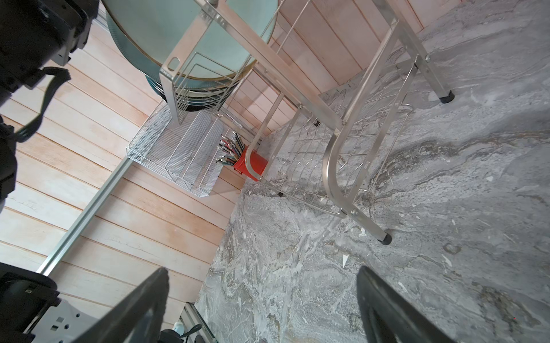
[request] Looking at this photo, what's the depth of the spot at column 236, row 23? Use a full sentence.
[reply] From the lens, the spot at column 236, row 23 is about 17.1 cm away.
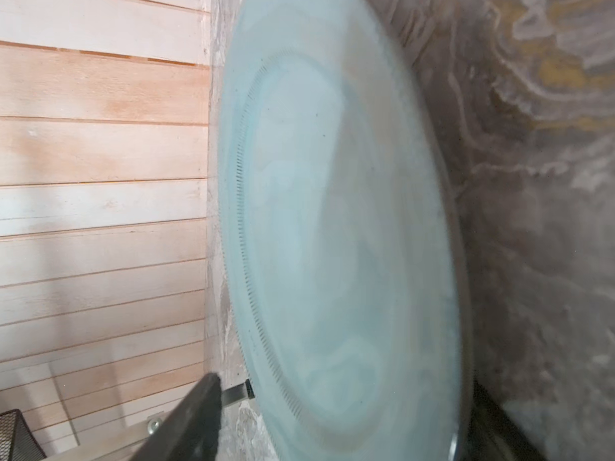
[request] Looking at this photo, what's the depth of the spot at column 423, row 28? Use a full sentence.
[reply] From the lens, the spot at column 423, row 28 is about 9.0 cm away.
